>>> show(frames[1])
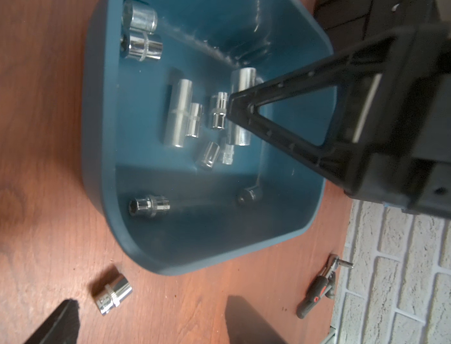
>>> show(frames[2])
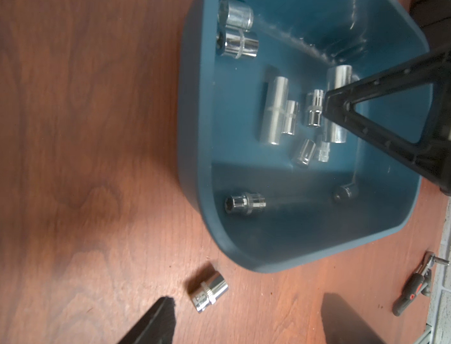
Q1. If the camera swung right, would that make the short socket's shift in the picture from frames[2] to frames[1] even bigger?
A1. yes

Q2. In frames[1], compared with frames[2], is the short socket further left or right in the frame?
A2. left

